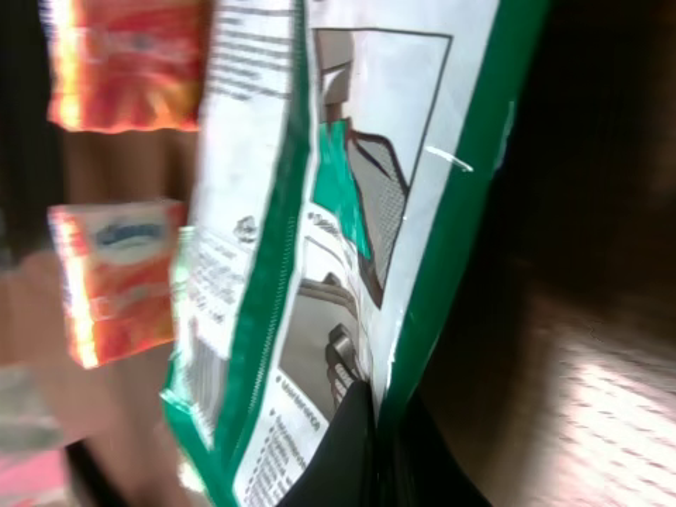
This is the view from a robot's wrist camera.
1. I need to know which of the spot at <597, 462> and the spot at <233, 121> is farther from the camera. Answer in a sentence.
As for the spot at <597, 462> and the spot at <233, 121>, the farther away is the spot at <233, 121>.
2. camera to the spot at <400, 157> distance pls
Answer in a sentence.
From where the picture was taken, the spot at <400, 157> is about 10 cm away.
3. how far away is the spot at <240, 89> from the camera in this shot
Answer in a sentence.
Looking through the camera, the spot at <240, 89> is about 18 cm away.
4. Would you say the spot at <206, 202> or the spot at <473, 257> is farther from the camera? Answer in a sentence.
Of the spot at <206, 202> and the spot at <473, 257>, the more remote from the camera is the spot at <206, 202>.
